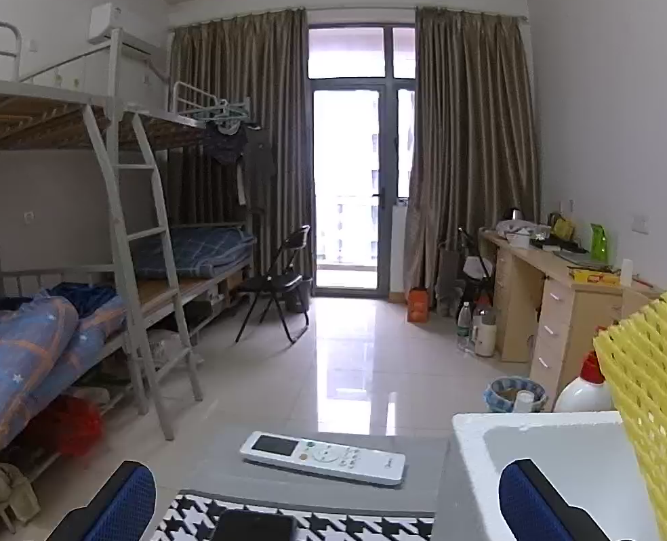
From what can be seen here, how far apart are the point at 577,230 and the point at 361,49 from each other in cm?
248.5

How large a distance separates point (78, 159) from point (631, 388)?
330.8 centimetres

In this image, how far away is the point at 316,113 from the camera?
371.3 centimetres

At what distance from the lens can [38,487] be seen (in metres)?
1.191

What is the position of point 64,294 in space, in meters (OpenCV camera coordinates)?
(-1.171, 0.060, 1.556)

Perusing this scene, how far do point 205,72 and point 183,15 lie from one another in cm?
77.1

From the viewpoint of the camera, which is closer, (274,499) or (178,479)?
(274,499)

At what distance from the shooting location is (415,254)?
361.2 centimetres

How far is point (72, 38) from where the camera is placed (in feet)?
7.432

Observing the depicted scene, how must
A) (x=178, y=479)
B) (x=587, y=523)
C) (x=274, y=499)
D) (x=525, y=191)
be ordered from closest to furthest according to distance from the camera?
(x=587, y=523) < (x=274, y=499) < (x=178, y=479) < (x=525, y=191)

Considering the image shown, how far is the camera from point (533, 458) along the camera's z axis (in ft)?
0.832

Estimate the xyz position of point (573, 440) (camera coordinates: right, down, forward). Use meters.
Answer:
(0.179, 0.117, 0.251)

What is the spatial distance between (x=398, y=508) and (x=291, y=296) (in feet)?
9.666

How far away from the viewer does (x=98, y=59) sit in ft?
8.568

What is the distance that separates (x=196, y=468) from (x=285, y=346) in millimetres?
2323

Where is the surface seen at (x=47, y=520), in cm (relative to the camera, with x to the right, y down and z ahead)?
(-104.4, 84.5, 103.2)

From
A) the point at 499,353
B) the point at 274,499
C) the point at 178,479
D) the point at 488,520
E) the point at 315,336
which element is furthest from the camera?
the point at 315,336

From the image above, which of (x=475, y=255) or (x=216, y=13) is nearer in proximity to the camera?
(x=475, y=255)

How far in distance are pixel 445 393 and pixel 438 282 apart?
1.368 metres

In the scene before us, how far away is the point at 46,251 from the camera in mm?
2324

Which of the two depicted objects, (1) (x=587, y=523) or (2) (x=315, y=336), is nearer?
(1) (x=587, y=523)

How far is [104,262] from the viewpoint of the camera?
295.8 cm

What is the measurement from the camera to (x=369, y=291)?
3877mm
